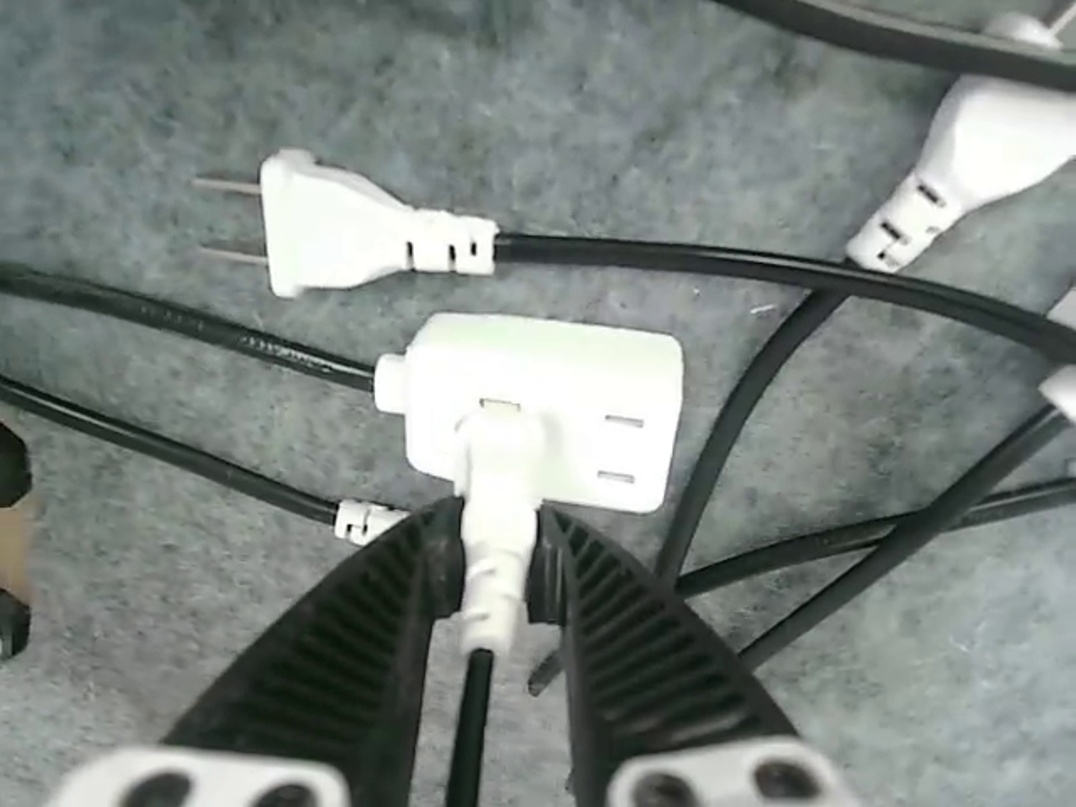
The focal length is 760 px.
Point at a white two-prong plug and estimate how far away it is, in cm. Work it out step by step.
Position in the image: (500, 473)
Edges: (461, 529), (535, 532)
Span in the image = √((535 - 461)² + (532 - 529)²) = 74 px
Physical span ≈ 1.2 cm
Distance from the camera = focal length × physical span / span in the image = 760 × 1.2 / 74 = 12.3 cm
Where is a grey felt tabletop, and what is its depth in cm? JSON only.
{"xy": [170, 101], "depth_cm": 13.4}
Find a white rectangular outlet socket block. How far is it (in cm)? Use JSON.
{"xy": [572, 406], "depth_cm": 14.0}
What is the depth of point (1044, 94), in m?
0.11
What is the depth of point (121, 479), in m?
0.17
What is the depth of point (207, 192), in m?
0.14
